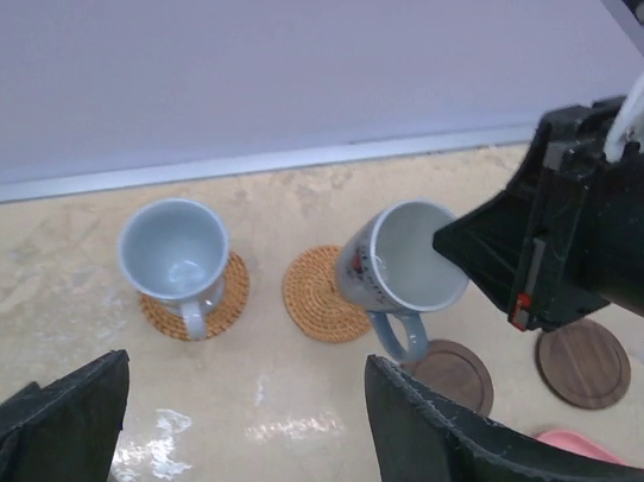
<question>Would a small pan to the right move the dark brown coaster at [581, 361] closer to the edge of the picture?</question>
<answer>No.</answer>
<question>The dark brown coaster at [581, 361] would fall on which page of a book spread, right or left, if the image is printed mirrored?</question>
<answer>Left.</answer>
